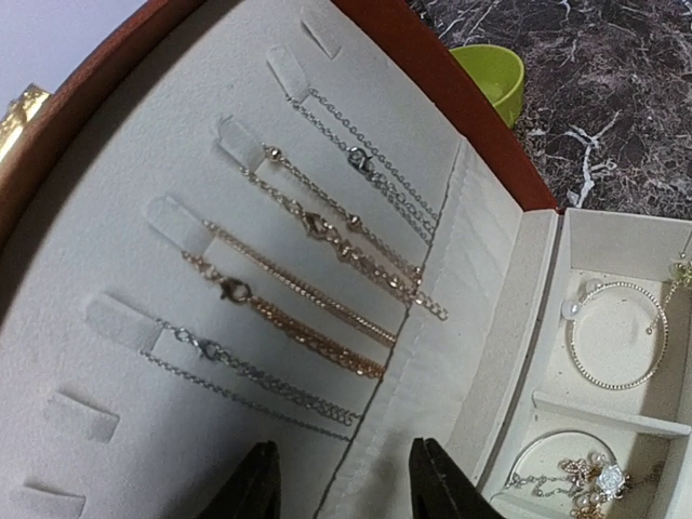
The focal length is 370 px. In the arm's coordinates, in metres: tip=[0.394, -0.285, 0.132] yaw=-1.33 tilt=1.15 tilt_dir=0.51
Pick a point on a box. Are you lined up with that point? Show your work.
Box: at (111, 437)
Spot straight below the gripper: (384, 464)
Gap right in the image ~ -0.030 m
Gap up in the image ~ -0.004 m
Image right, in the arm's axes = (cos(yaw), sin(yaw)) = (cos(-1.33), sin(-1.33)) = (0.238, -0.971)
Image up, in the arm's axes = (-sin(yaw), cos(yaw)) = (0.971, 0.238)
Move = gap right * image right + gap up * image up = -0.030 * (0.238, -0.971) + (-0.004) * (0.971, 0.238) = (-0.011, 0.028) m
New position = tip + move = (0.394, -0.285) + (-0.011, 0.028) = (0.383, -0.257) m
Length of the move = sqrt((-0.011)**2 + 0.028**2) = 0.030 m
Lined up (within 0.02 m)? 0.030 >= 0.02, so no
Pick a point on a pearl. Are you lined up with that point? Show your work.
Pearl: at (570, 307)
Spot straight below the gripper: (384, 464)
Gap right in the image ~ 0.081 m
Gap up in the image ~ 0.072 m
Image right, in the arm's axes = (cos(yaw), sin(yaw)) = (cos(-1.33), sin(-1.33)) = (0.238, -0.971)
Image up, in the arm's axes = (-sin(yaw), cos(yaw)) = (0.971, 0.238)
Move = gap right * image right + gap up * image up = 0.081 * (0.238, -0.971) + 0.072 * (0.971, 0.238) = (0.089, -0.062) m
New position = tip + move = (0.394, -0.285) + (0.089, -0.062) = (0.483, -0.347) m
Length of the move = sqrt(0.089**2 + (-0.062)**2) = 0.108 m
Lined up (within 0.02 m)? 0.108 >= 0.02, so no
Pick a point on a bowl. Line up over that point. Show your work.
Bowl: at (493, 67)
Spot straight below the gripper: (384, 464)
Gap right in the image ~ 0.112 m
Gap up in the image ~ 0.288 m
Image right, in the arm's axes = (cos(yaw), sin(yaw)) = (cos(-1.33), sin(-1.33)) = (0.238, -0.971)
Image up, in the arm's axes = (-sin(yaw), cos(yaw)) = (0.971, 0.238)
Move = gap right * image right + gap up * image up = 0.112 * (0.238, -0.971) + 0.288 * (0.971, 0.238) = (0.306, -0.040) m
New position = tip + move = (0.394, -0.285) + (0.306, -0.040) = (0.700, -0.325) m
Length of the move = sqrt(0.306**2 + (-0.040)**2) = 0.309 m
Lined up already (within 0.02 m)? 0.309 >= 0.02, so no
